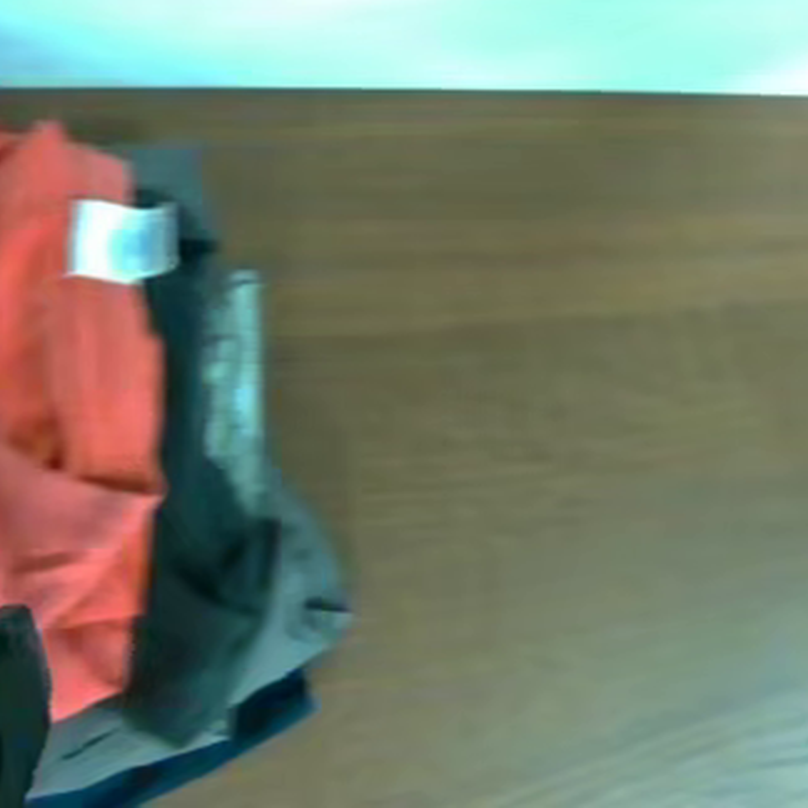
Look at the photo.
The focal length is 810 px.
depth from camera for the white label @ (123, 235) About 30.5 cm
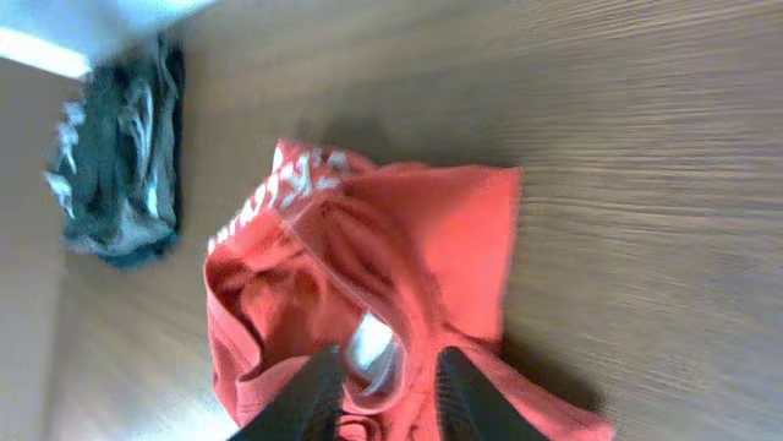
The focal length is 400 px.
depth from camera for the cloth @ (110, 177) About 47.0 cm
